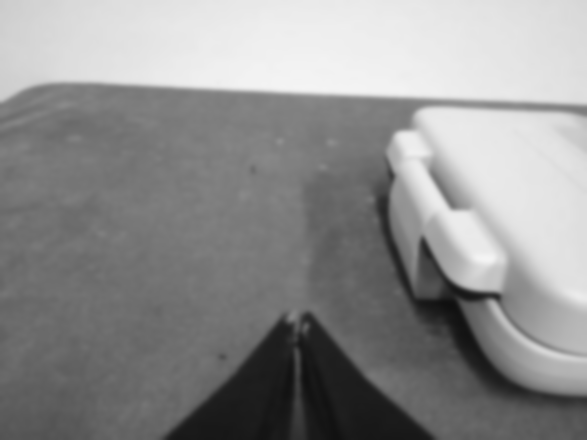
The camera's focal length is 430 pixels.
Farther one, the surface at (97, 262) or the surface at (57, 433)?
The surface at (97, 262).

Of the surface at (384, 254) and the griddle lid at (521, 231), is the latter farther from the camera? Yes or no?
No.

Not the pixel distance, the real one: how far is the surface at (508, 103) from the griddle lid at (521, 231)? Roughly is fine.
0.56 m.

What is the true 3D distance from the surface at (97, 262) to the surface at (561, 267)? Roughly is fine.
0.29 m.

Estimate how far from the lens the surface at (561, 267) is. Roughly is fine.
0.20 m.

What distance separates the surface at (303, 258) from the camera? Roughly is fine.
0.34 m.

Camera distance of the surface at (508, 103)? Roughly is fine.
0.70 m.

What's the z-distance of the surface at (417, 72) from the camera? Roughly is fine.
0.69 m.

